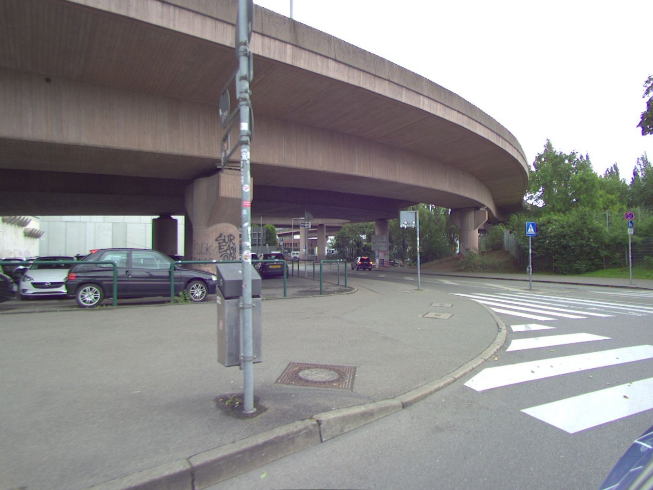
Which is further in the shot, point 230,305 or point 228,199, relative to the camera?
point 228,199

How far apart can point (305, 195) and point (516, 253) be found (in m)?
21.5

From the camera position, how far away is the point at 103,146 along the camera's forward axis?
43.6ft

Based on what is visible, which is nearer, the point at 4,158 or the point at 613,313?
the point at 613,313

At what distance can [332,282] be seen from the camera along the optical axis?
1797cm

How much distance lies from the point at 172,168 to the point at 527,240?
94.4ft

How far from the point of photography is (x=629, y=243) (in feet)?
90.9

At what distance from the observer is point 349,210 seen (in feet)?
139

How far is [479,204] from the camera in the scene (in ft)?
141

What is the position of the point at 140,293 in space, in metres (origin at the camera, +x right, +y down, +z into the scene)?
(-4.50, 1.12, 9.75)

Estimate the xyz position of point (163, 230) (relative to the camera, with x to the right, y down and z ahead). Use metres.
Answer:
(-13.01, -1.13, 32.19)

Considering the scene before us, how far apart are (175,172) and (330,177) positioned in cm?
777

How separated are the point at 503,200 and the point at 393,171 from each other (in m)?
46.9

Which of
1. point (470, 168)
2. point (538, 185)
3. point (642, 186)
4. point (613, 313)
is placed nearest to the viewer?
point (613, 313)

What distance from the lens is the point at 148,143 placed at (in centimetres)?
1412

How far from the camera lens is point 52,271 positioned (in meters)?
13.7

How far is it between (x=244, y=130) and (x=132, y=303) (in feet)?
28.5

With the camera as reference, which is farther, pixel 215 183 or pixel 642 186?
pixel 642 186

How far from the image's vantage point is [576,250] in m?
29.6

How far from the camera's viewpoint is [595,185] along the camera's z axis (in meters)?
60.4

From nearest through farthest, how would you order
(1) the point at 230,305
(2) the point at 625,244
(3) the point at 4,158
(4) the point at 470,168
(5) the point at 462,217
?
(1) the point at 230,305
(3) the point at 4,158
(2) the point at 625,244
(4) the point at 470,168
(5) the point at 462,217

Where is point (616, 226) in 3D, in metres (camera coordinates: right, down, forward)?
(20.73, -1.29, 29.16)

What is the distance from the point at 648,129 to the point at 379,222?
1664 inches
